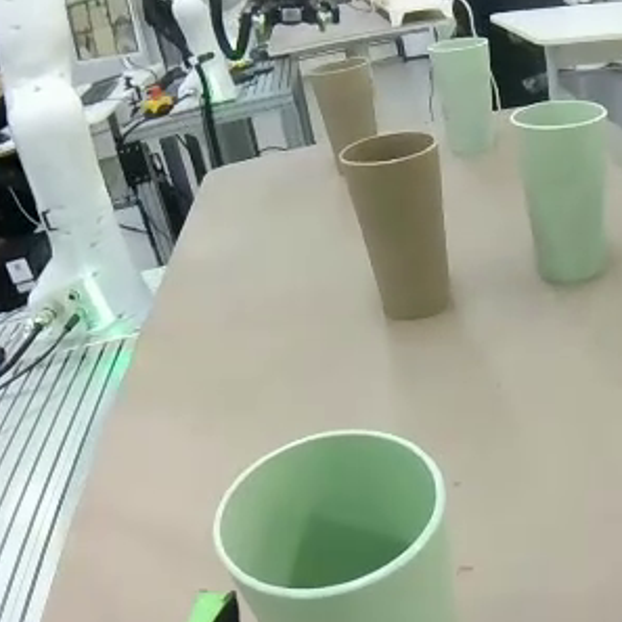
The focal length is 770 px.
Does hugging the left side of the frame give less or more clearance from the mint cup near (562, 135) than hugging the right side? More
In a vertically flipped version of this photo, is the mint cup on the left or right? Right
